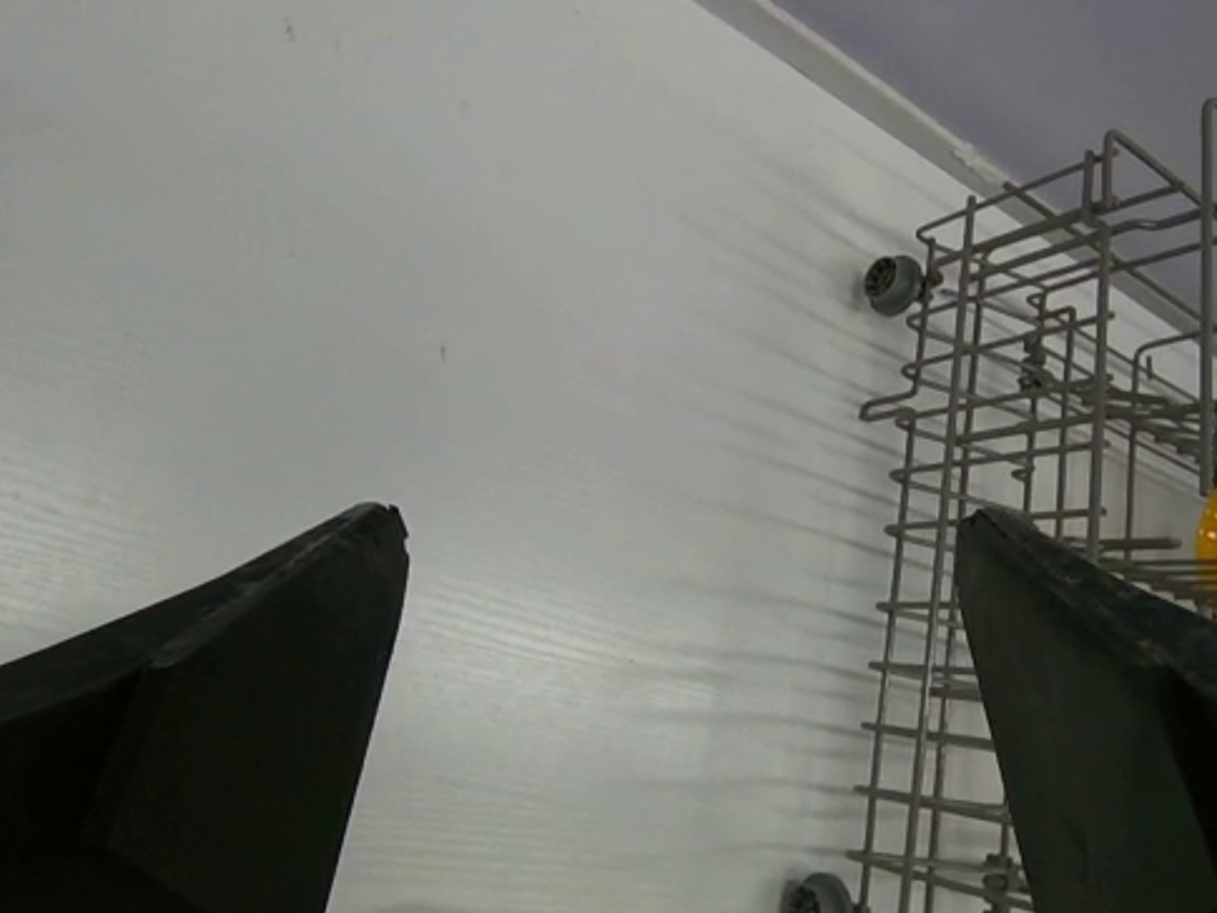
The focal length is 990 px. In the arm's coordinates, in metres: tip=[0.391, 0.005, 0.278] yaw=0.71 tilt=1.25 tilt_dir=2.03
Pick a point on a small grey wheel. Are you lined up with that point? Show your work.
Small grey wheel: at (819, 906)
Spot straight below the gripper: (272, 619)
Error right in the image ≈ 0.250 m
Error up in the image ≈ -0.123 m
Image right, in the arm's axes = (cos(yaw), sin(yaw)) = (cos(0.71), sin(0.71)) = (0.758, 0.652)
Image up, in the arm's axes = (-sin(yaw), cos(yaw)) = (-0.652, 0.758)
Move = error right × image right + error up × image up = 0.250 × (0.758, 0.652) + (-0.123) × (-0.652, 0.758) = (0.270, 0.070) m
Goal = tip + move = (0.391, 0.005) + (0.270, 0.070) = (0.661, 0.075) m
Length of the move = √(0.270² + 0.070²) = 0.279 m
Lined up (within 0.02 m)? 0.279 ≥ 0.02, so no
